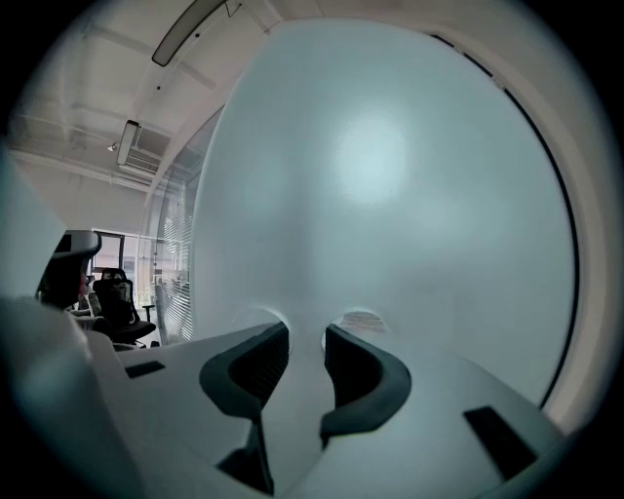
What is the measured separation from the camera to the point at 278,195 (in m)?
0.444

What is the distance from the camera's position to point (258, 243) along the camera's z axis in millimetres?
457

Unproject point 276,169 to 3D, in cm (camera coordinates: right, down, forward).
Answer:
(-11.8, -27.6, 45.8)

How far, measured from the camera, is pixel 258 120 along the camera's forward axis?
541mm

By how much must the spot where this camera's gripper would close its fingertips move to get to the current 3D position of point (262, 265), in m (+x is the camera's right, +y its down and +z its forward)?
(-0.143, -0.004, 0.337)

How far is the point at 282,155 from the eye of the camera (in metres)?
0.457

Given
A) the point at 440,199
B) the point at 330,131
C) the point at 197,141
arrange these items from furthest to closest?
1. the point at 197,141
2. the point at 330,131
3. the point at 440,199

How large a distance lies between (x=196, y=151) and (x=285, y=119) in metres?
0.863

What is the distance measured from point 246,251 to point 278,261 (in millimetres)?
136

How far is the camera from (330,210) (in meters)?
0.393

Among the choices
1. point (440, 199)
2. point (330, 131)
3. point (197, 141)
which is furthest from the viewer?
point (197, 141)

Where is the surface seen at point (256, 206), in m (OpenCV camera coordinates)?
(-0.185, -0.150, 0.476)

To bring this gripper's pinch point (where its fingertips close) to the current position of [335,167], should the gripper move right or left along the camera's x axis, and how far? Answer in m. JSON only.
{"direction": "right", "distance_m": 0.080}

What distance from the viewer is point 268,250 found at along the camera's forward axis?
44.0 centimetres

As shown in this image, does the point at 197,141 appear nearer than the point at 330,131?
No

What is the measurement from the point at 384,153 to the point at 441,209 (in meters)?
0.211

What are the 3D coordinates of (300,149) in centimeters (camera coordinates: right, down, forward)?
(-3.4, -33.8, 43.9)

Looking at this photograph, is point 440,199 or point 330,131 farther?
point 330,131

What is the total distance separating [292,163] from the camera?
441mm

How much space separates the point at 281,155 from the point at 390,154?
1.155 feet

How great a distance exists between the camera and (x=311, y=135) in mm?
433

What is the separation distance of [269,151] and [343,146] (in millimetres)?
276

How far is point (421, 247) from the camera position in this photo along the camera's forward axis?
293 millimetres

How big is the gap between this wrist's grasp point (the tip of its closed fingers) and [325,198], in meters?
0.359

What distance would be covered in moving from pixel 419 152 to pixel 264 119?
2.113ft
